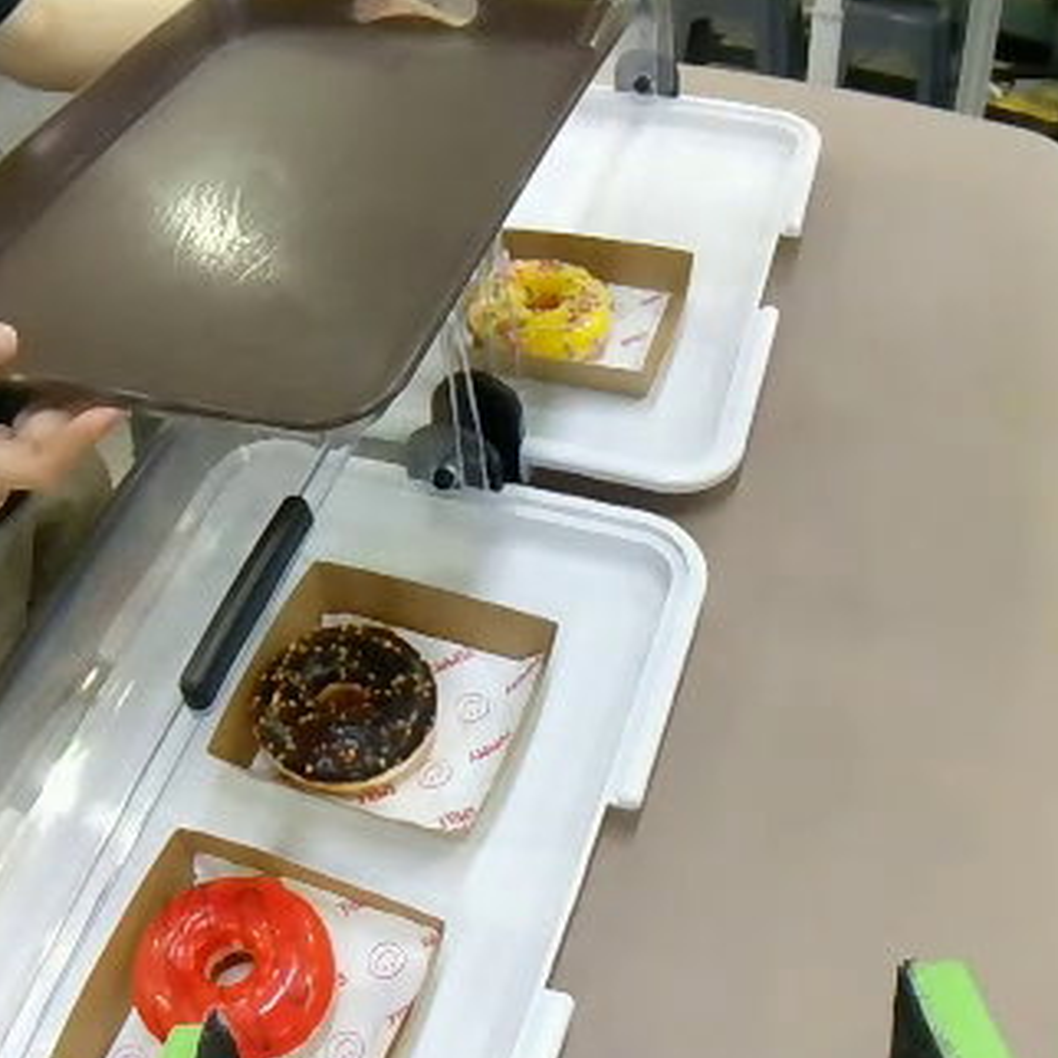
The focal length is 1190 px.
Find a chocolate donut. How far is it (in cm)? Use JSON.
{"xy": [343, 704], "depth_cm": 59.3}
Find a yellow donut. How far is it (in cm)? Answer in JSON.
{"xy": [540, 307], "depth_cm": 76.4}
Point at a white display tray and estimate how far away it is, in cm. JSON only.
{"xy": [694, 175], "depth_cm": 87.8}
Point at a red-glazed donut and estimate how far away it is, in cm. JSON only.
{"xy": [225, 924], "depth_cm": 52.1}
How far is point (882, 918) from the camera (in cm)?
54.0
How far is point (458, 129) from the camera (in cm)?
55.3
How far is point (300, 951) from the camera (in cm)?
51.4
